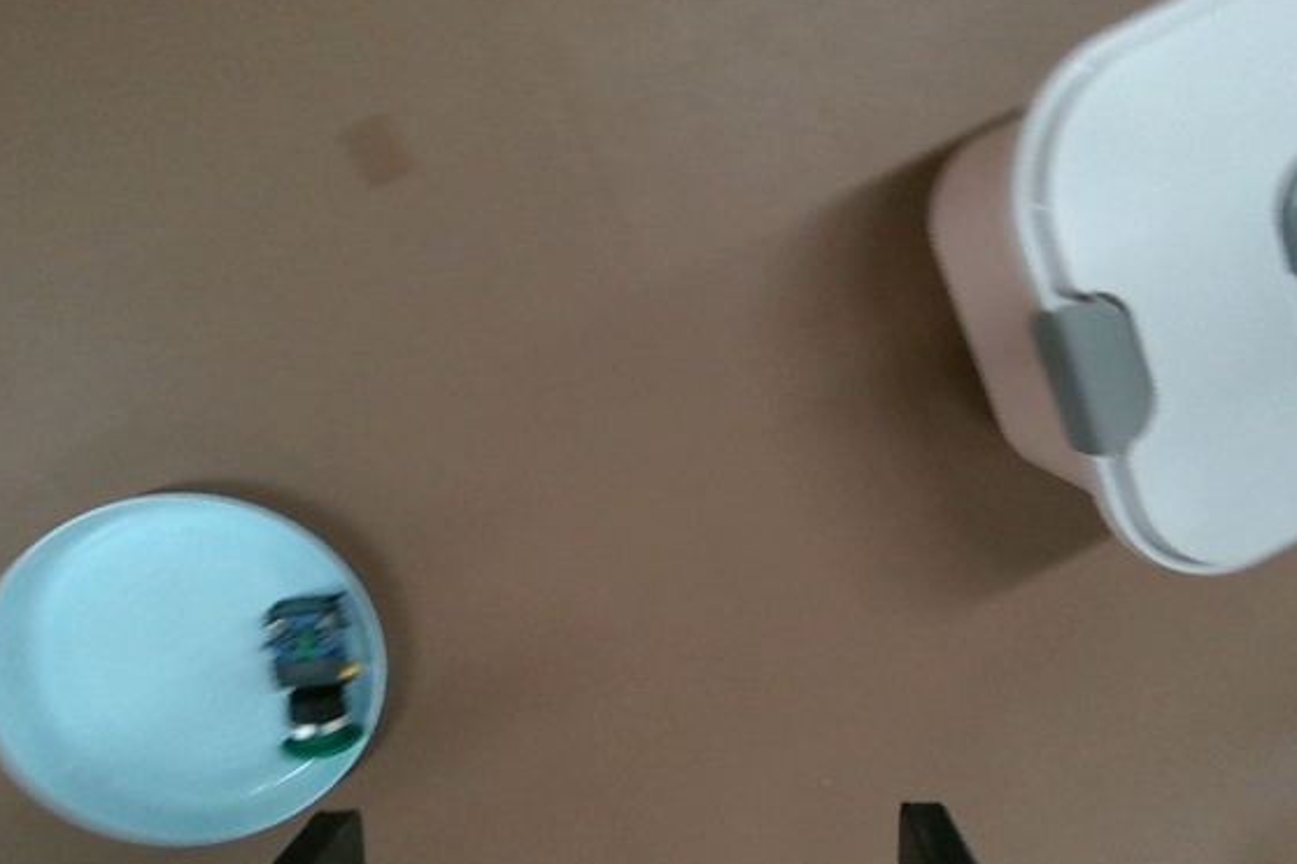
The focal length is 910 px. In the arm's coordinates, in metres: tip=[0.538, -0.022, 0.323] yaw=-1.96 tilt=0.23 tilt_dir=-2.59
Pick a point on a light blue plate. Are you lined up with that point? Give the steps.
Light blue plate: pixel (131, 702)
Where the gripper would land: (561, 467)
Error right in the picture ≈ -0.225 m
Error up in the picture ≈ -0.108 m
Picture right, in the arm's axes = (cos(yaw), sin(yaw)) = (cos(-1.96), sin(-1.96)) = (-0.379, -0.925)
Picture up, in the arm's axes = (-sin(yaw), cos(yaw)) = (0.925, -0.379)
Move = error right × picture right + error up × picture up = -0.225 × (-0.379, -0.925) + (-0.108) × (0.925, -0.379) = (-0.015, 0.249) m
New position = tip + move = (0.538, -0.022) + (-0.015, 0.249) = (0.523, 0.227) m
Length of the move = √((-0.015)² + 0.249²) = 0.249 m
Lined up (within 0.02 m)? 0.249 ≥ 0.02, so no
